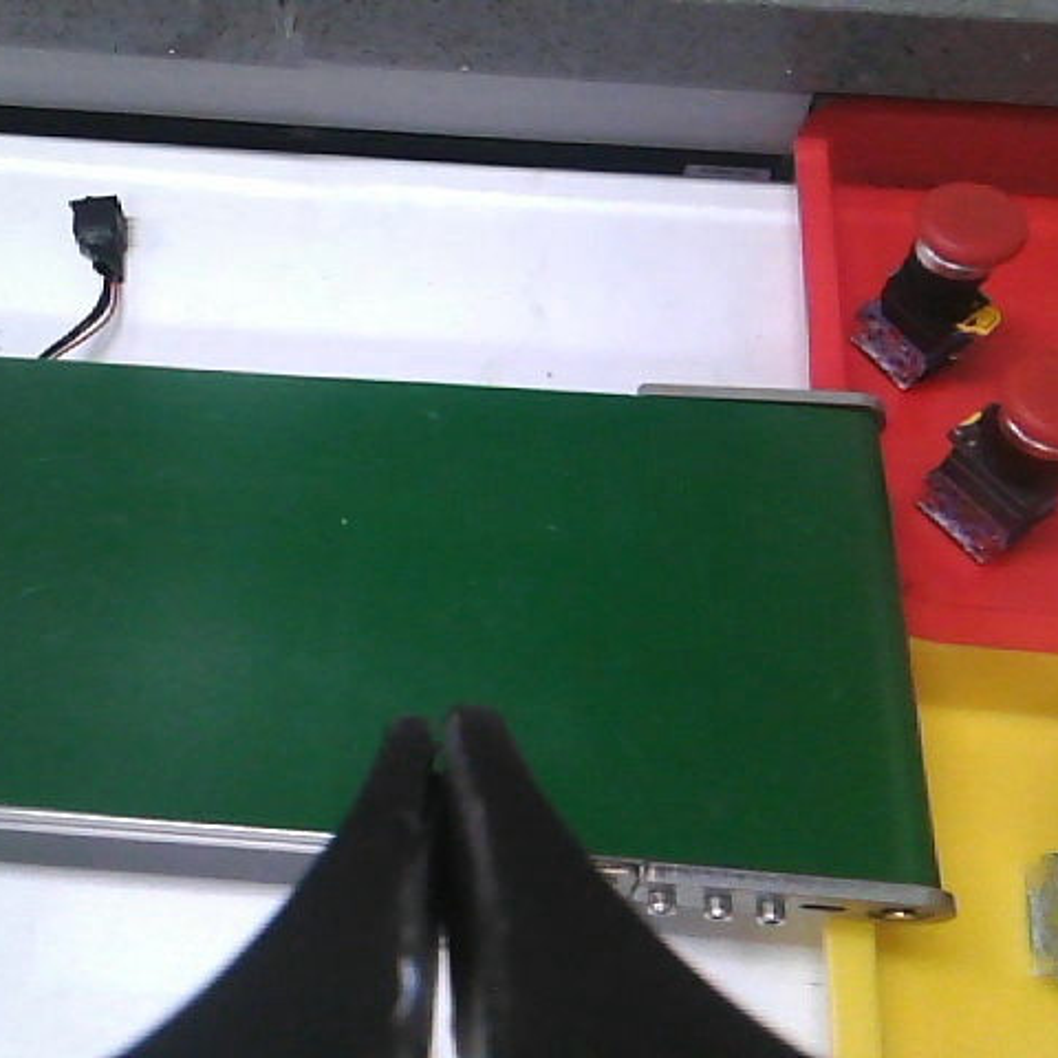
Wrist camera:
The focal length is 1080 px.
<question>how wide is the red button at (970, 221), more than 3 inches? Yes or no?</question>
<answer>No</answer>
<question>Calculate the distance from the red button at (970, 221) to the small black plug at (100, 221). Answer in inches.</question>
<answer>About 13.4 inches</answer>
<question>For the small black plug at (100, 221) and the red button at (970, 221), which is farther from the camera?</question>
<answer>The small black plug</answer>
